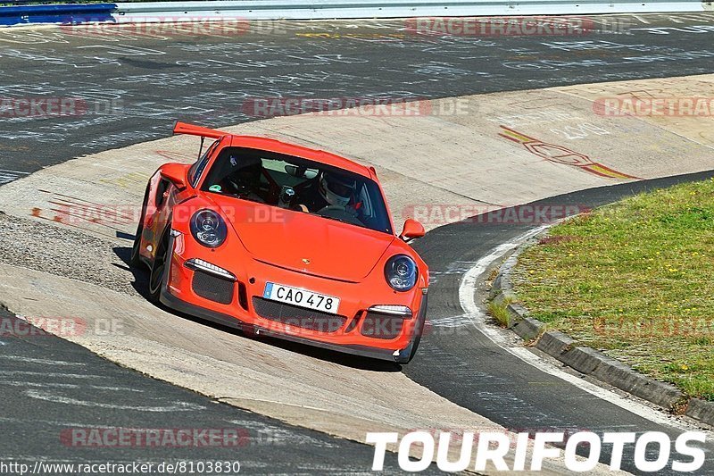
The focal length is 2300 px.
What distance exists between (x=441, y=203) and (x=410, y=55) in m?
19.0

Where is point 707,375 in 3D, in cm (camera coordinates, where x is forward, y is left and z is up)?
(1637, -250, -98)

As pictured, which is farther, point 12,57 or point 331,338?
point 12,57

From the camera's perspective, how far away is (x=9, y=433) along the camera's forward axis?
34.7ft

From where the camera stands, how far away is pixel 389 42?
5459cm

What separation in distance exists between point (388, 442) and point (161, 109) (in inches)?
1027

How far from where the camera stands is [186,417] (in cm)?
1167

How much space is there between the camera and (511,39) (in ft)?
192

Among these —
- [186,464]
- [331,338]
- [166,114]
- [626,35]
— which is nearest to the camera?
[186,464]

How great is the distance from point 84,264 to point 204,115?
18790 millimetres

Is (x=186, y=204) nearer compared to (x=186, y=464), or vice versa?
(x=186, y=464)

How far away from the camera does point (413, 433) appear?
41.7ft

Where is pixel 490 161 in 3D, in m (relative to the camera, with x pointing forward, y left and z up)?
(38.97, -2.26, 1.30)

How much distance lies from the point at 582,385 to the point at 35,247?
16.5 feet

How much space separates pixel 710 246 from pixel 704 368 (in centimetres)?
969

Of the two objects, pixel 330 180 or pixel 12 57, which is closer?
pixel 330 180

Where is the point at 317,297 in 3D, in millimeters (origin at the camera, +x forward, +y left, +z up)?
(15672, 271, -408)

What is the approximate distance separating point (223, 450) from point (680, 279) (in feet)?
41.8

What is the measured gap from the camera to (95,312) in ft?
50.9

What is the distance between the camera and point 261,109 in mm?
39687

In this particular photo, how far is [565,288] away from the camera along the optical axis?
22.6m

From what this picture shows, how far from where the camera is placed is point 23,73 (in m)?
40.1

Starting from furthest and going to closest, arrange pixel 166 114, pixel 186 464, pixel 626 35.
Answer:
pixel 626 35 > pixel 166 114 > pixel 186 464
